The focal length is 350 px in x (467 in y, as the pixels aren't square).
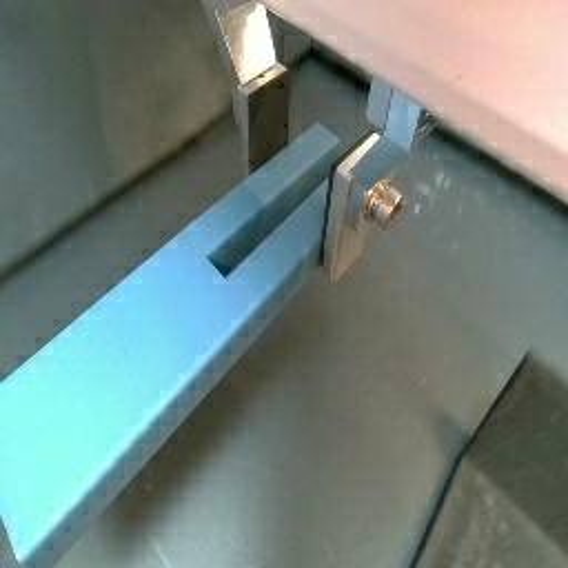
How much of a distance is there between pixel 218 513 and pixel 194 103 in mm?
188

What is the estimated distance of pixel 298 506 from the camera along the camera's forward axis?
5.46 inches

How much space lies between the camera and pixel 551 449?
0.419 ft

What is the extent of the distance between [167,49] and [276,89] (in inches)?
4.58

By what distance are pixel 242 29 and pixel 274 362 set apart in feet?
0.350

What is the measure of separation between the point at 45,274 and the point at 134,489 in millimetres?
106

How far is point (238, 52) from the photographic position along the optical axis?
129 mm

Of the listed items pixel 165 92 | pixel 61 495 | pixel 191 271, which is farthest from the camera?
pixel 165 92

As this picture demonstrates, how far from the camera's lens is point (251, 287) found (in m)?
0.124

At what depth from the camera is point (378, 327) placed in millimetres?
177

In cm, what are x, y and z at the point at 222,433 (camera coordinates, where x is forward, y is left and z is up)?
(15.1, 2.4, -4.8)

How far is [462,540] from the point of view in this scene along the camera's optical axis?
5.06 inches

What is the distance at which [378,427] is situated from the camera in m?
0.154

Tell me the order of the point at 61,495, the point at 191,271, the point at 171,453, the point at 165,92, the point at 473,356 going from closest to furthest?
the point at 61,495 → the point at 191,271 → the point at 171,453 → the point at 473,356 → the point at 165,92

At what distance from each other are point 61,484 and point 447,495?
0.437ft

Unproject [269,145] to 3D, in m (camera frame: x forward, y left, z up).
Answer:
(0.153, 0.003, 0.047)

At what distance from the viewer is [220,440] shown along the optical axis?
0.492 feet

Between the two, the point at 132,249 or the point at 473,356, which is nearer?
the point at 473,356

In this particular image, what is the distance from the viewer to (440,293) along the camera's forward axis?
0.615 feet

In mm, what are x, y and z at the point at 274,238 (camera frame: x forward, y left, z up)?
(135, 1, 14)

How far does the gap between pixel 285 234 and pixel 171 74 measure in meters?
0.141

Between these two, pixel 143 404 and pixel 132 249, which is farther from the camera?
pixel 132 249

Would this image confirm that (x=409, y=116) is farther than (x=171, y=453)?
No
